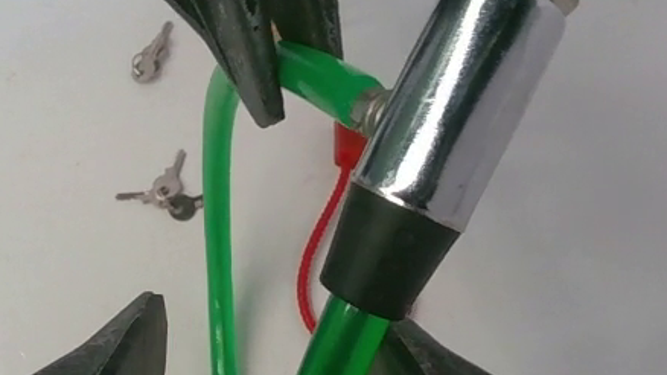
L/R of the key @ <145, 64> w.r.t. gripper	Left
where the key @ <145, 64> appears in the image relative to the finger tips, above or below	Above
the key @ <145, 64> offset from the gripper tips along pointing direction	0.241 m
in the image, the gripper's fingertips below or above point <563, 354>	Above
